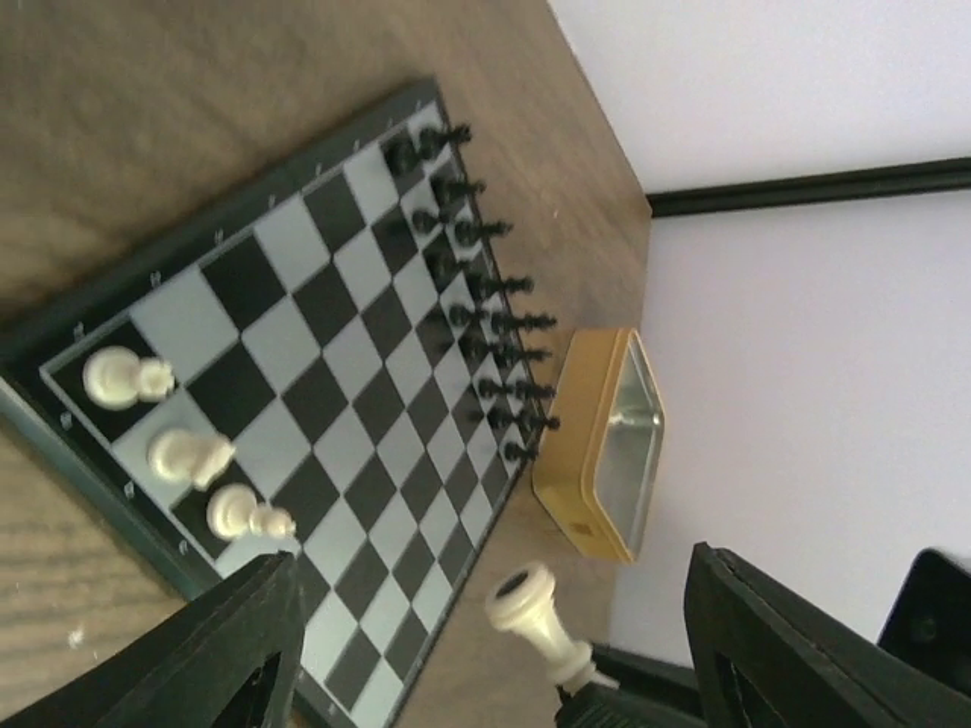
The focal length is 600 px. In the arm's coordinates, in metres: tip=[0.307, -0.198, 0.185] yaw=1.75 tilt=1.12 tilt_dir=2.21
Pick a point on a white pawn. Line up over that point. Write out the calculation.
White pawn: at (119, 378)
Where the gripper would land: left of the image
Gap right in the image ≈ 0.024 m
Gap up in the image ≈ 0.030 m
Image right, in the arm's axes = (cos(yaw), sin(yaw)) = (cos(1.75), sin(1.75)) = (-0.178, 0.984)
Image up, in the arm's axes = (-sin(yaw), cos(yaw)) = (-0.984, -0.178)
Move = gap right × image right + gap up × image up = 0.024 × (-0.178, 0.984) + 0.030 × (-0.984, -0.178) = (-0.034, 0.018) m
New position = tip + move = (0.307, -0.198) + (-0.034, 0.018) = (0.273, -0.180) m
Distance to move = √((-0.034)² + 0.018²) = 0.038 m
Lined up before the move (within 0.02 m)? 0.038 ≥ 0.02, so no
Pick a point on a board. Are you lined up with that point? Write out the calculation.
Board: at (295, 304)
Where the gripper would land: left of the image
Gap right in the image ≈ 0.106 m
Gap up in the image ≈ 0.060 m
Image right, in the arm's axes = (cos(yaw), sin(yaw)) = (cos(1.75), sin(1.75)) = (-0.178, 0.984)
Image up, in the arm's axes = (-sin(yaw), cos(yaw)) = (-0.984, -0.178)
Move = gap right × image right + gap up × image up = 0.106 × (-0.178, 0.984) + 0.060 × (-0.984, -0.178) = (-0.078, 0.094) m
New position = tip + move = (0.307, -0.198) + (-0.078, 0.094) = (0.229, -0.104) m
Distance to move = √((-0.078)² + 0.094²) = 0.122 m
Lined up (within 0.02 m)? 0.122 ≥ 0.02, so no
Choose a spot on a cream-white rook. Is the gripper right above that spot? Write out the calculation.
Cream-white rook: at (234, 514)
Where the gripper would land: left of the image
Gap right in the image ≈ 0.067 m
Gap up in the image ≈ -0.023 m
Image right, in the arm's axes = (cos(yaw), sin(yaw)) = (cos(1.75), sin(1.75)) = (-0.178, 0.984)
Image up, in the arm's axes = (-sin(yaw), cos(yaw)) = (-0.984, -0.178)
Move = gap right × image right + gap up × image up = 0.067 × (-0.178, 0.984) + (-0.023) × (-0.984, -0.178) = (0.011, 0.070) m
New position = tip + move = (0.307, -0.198) + (0.011, 0.070) = (0.318, -0.128) m
Distance to move = √(0.011² + 0.070²) = 0.071 m
Lined up (within 0.02 m)? 0.071 ≥ 0.02, so no
